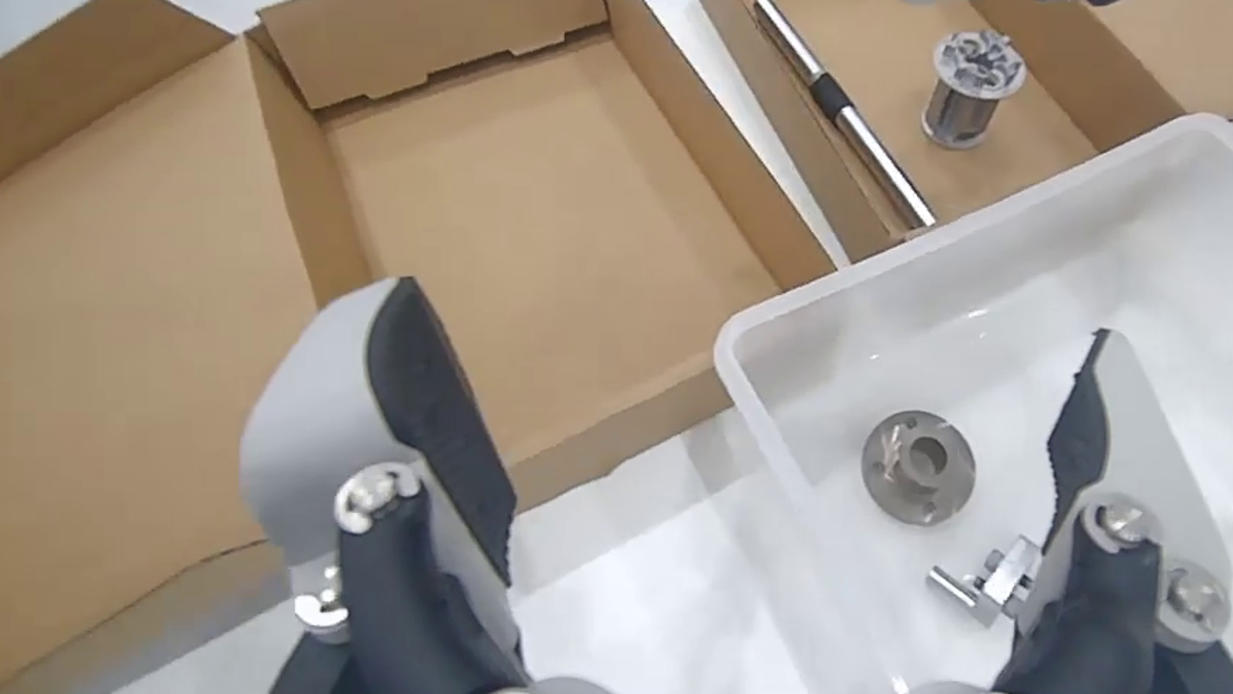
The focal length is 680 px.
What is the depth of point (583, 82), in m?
0.446
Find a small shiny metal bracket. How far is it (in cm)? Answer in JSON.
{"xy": [986, 578], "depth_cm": 30.5}
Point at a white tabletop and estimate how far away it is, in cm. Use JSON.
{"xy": [621, 566], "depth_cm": 30.7}
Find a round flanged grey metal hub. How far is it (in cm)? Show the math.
Position in the image: (916, 467)
Edges: (876, 427), (958, 509)
Apparent size = √((958 − 876)² + (509 − 427)²) = 116 px
Real size ≈ 5.5 cm
Depth = focal length × real size / apparent size = 680 × 5.5 / 116 = 32.2 cm
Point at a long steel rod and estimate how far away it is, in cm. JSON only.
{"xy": [839, 107], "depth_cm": 43.3}
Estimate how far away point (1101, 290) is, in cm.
39.4
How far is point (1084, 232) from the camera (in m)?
0.382
